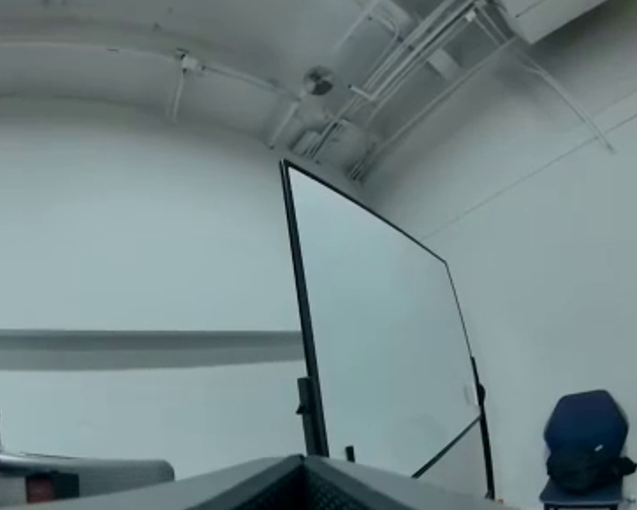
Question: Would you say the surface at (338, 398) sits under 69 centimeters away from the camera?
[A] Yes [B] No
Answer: [A]

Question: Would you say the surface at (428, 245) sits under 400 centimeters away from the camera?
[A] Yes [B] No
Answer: [A]

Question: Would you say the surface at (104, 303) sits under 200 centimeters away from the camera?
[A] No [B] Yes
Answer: [B]

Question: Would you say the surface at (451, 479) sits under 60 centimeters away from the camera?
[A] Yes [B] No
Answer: [B]

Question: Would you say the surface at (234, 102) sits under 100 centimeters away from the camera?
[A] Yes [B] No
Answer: [B]

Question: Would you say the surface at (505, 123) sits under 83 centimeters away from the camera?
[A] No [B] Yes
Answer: [A]

